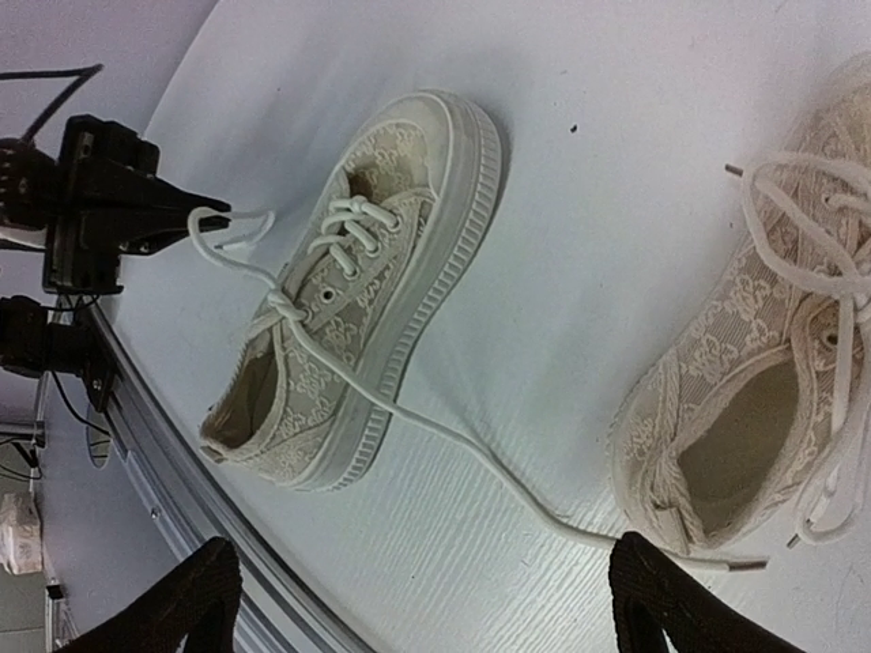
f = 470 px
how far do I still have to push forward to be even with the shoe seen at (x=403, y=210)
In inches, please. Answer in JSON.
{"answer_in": 6.6}
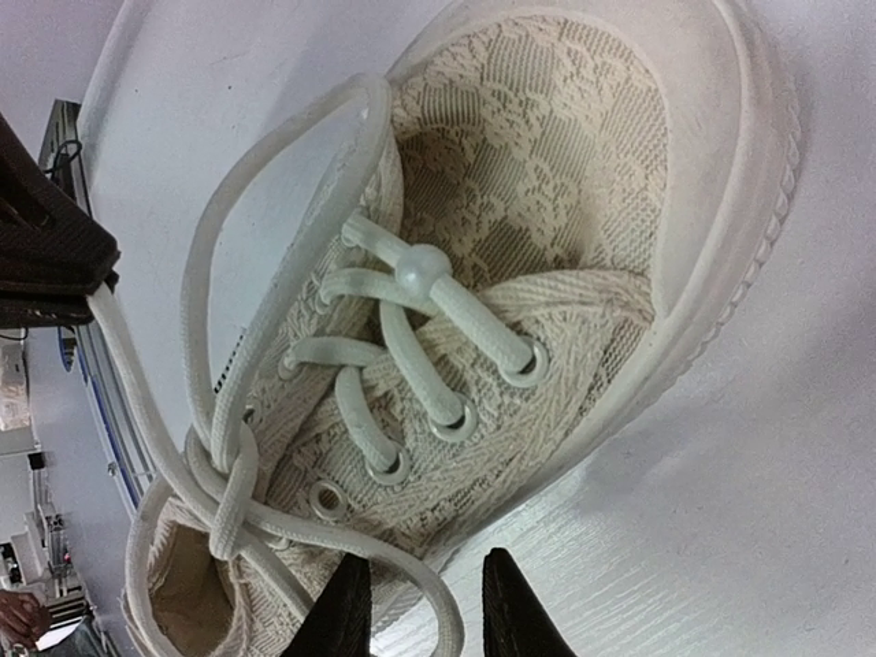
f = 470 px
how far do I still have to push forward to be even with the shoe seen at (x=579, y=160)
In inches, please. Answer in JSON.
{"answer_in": 0.9}
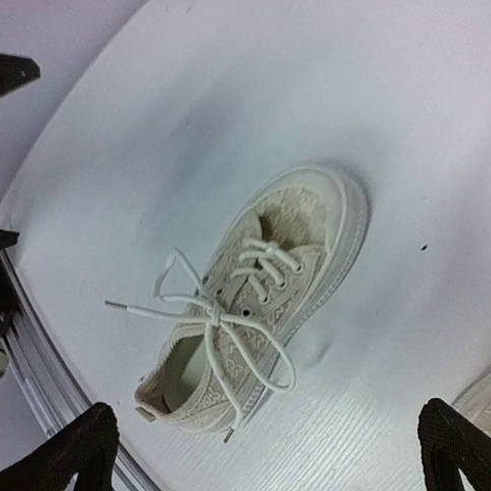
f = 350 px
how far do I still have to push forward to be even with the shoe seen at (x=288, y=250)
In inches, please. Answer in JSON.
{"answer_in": 7.3}
